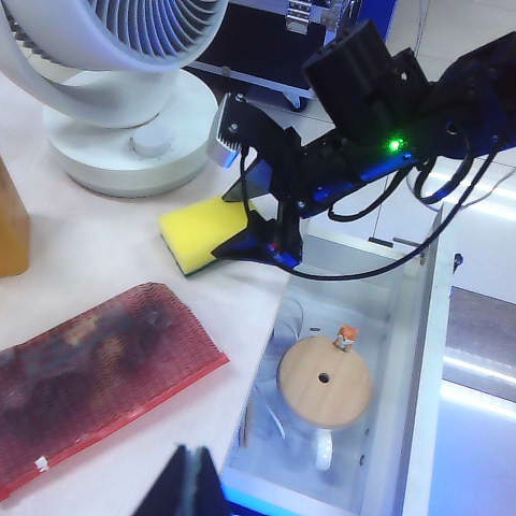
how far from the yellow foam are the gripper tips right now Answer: Approx. 41.8 cm
